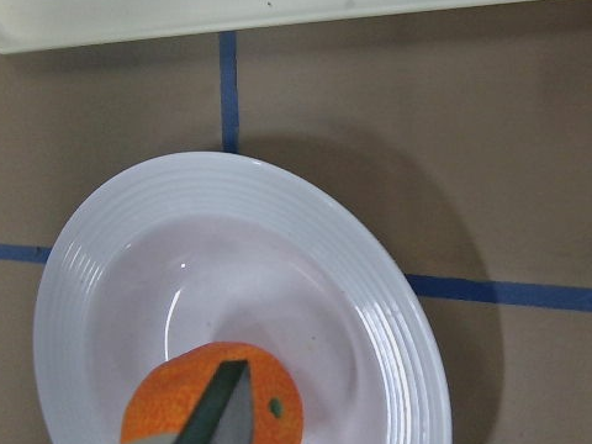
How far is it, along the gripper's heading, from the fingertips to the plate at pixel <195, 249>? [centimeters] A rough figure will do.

12 centimeters

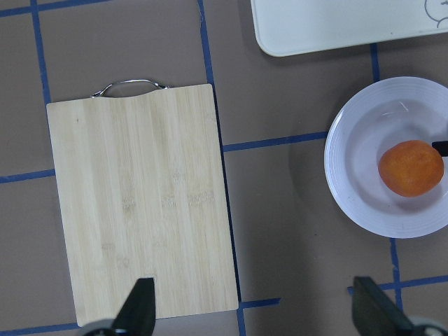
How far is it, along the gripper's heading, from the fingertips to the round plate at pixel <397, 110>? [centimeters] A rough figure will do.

32 centimeters

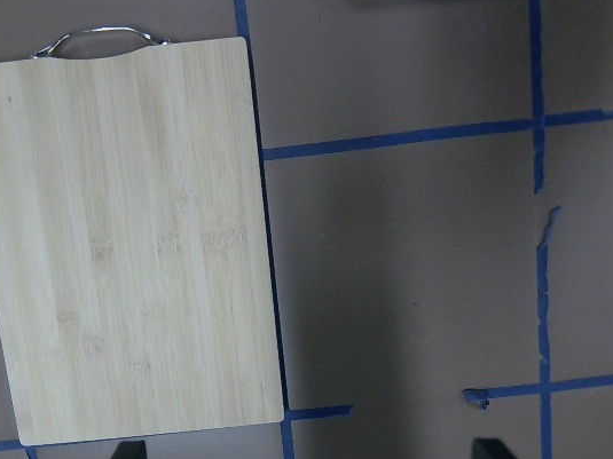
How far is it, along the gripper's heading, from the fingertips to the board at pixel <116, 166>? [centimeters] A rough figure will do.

30 centimeters

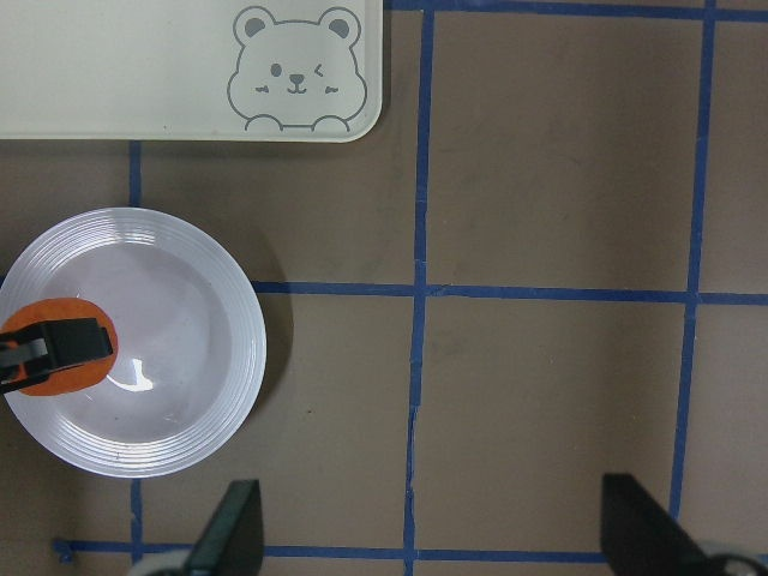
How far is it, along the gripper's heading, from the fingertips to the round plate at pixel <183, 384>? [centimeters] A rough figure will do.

32 centimeters

